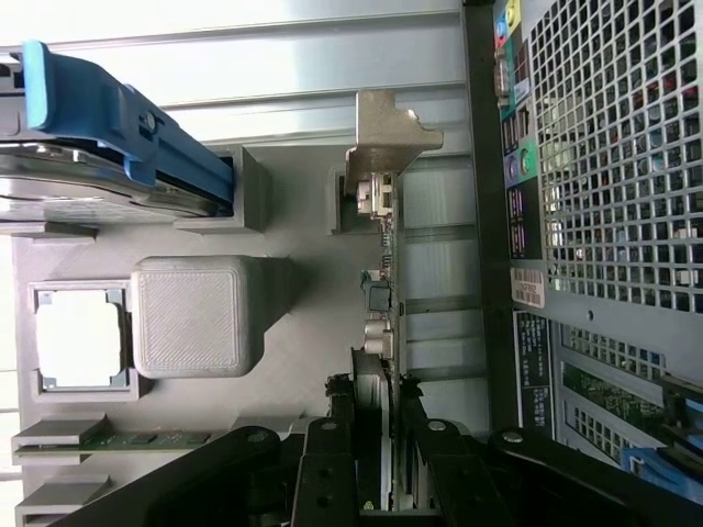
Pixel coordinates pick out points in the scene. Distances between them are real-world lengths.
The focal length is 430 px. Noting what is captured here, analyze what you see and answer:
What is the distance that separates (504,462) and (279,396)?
16.5 cm

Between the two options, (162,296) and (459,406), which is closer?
(162,296)

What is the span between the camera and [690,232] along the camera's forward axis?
106 mm

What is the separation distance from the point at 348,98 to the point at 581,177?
13.7 centimetres

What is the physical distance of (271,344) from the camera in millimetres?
240

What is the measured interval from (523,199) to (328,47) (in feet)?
0.444

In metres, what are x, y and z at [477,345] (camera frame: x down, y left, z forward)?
(0.043, -0.072, 0.245)

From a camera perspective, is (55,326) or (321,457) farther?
(55,326)

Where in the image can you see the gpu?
(381,318)

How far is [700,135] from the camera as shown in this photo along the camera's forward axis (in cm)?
10.1

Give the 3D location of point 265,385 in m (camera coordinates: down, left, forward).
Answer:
(0.065, 0.047, 0.240)

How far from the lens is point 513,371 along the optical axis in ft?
0.754

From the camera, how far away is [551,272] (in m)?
0.183

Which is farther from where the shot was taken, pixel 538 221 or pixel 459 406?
pixel 459 406

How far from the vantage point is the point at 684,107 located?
105 mm

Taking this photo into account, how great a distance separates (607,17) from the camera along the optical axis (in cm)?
13.2

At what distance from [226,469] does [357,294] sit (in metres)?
0.157

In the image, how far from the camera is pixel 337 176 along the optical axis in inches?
7.86
